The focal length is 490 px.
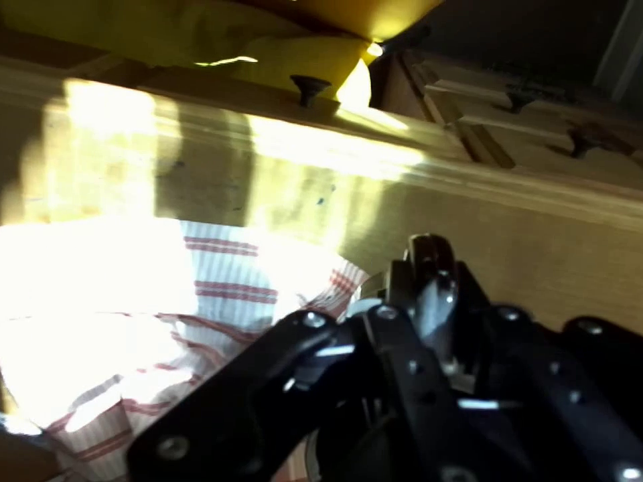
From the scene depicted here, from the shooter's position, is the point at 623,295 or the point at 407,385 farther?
the point at 623,295

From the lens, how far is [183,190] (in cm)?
30.1

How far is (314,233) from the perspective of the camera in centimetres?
31.0

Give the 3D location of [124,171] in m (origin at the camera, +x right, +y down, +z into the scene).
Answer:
(-0.118, -0.042, 0.297)

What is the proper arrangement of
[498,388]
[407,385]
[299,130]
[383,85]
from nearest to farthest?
[407,385] → [498,388] → [299,130] → [383,85]

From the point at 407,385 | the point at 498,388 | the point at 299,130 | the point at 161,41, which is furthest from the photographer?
the point at 161,41

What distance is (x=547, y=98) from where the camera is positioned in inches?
25.54

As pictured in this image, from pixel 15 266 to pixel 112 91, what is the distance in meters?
0.135

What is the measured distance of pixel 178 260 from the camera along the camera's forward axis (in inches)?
11.92

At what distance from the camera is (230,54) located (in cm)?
51.0

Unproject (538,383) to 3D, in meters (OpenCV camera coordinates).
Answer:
(0.041, 0.027, 0.092)

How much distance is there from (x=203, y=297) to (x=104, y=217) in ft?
0.273

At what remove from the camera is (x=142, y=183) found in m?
0.300

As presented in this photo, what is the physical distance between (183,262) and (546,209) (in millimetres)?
225

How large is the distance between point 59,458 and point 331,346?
1.275 ft

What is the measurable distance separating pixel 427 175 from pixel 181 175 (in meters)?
0.148

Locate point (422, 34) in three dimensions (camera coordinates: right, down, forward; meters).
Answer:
(0.186, -0.380, 0.902)

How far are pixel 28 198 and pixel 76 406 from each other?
152 mm

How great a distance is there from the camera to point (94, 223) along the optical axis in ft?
1.024

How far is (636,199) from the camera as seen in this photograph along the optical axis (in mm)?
307

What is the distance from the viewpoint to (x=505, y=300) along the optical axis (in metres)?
0.329

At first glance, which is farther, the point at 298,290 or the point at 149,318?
the point at 149,318

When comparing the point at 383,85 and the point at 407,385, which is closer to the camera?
the point at 407,385
